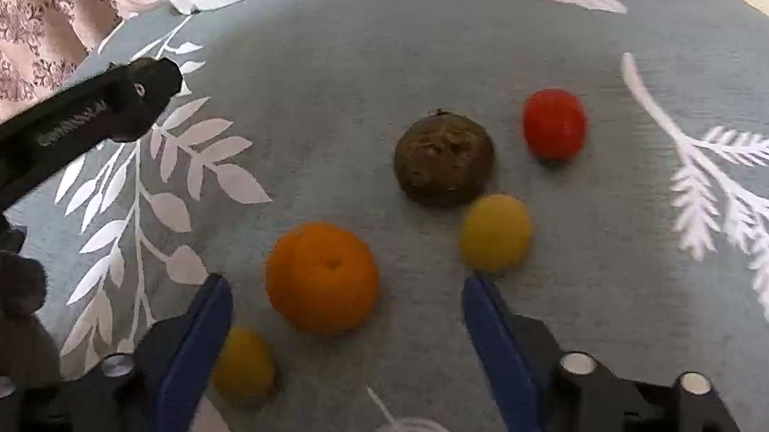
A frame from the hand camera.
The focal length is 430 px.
Of the orange located at [322, 275] and the red fruit located at [552, 113], the smaller one in real life is the red fruit.
For the small yellow fruit located at [497, 228] to get to the orange located at [322, 275], it must be dragged across the image to the left.
The move from the orange located at [322, 275] to the red fruit located at [552, 113] in camera left/right, up/down and forward/back is 9 cm to the right, 6 cm up and 2 cm forward.
Sliding the red fruit located at [552, 113] over to the small yellow fruit located at [497, 228] would move it in the image in this vertical direction: down.
